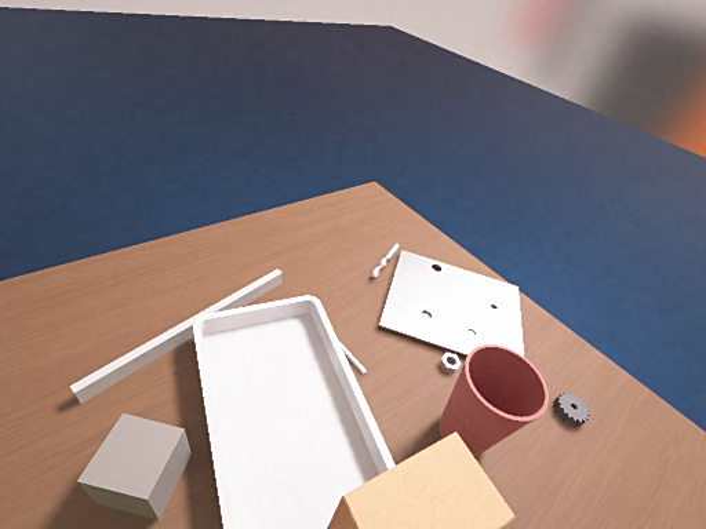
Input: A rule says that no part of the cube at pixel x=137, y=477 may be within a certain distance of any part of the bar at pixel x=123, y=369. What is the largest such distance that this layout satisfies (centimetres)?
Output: 6.1
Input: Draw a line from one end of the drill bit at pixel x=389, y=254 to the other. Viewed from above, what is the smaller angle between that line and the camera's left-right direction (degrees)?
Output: 62
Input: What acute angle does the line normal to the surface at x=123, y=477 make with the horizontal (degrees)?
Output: 90
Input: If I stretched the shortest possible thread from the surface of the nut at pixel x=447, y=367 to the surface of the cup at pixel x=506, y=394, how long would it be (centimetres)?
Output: 3.9
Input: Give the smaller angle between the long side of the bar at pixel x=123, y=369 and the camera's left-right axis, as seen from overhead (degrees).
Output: 50
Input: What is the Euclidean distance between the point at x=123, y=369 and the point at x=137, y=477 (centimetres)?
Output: 12.2
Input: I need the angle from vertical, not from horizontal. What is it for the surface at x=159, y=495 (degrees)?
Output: 0
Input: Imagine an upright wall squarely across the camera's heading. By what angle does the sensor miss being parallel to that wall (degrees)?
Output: 41
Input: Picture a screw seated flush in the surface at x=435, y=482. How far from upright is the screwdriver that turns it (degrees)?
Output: 0
